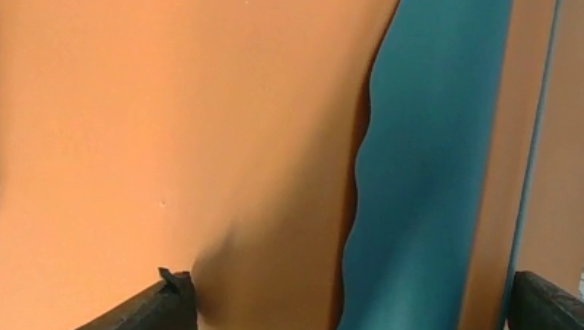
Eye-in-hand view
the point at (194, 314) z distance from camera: 14.5 cm
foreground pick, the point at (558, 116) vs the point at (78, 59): the point at (558, 116)
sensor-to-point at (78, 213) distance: 17.4 cm
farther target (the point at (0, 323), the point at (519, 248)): the point at (0, 323)
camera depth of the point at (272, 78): 13.4 cm
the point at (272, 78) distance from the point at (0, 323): 12.6 cm
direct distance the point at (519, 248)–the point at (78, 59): 11.9 cm
